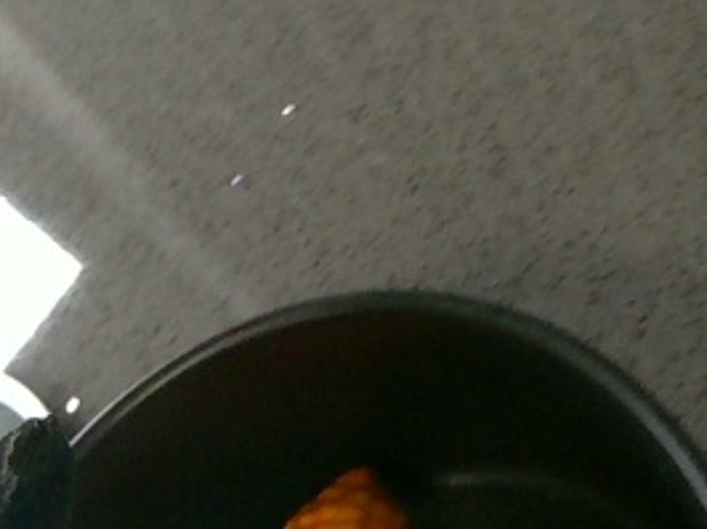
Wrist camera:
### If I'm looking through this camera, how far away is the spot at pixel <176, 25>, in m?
0.506 m

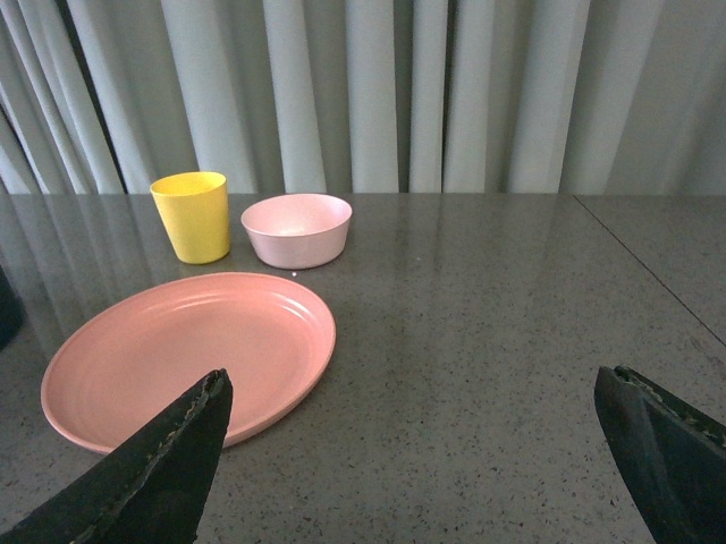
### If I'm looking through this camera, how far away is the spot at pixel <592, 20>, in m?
0.586 m

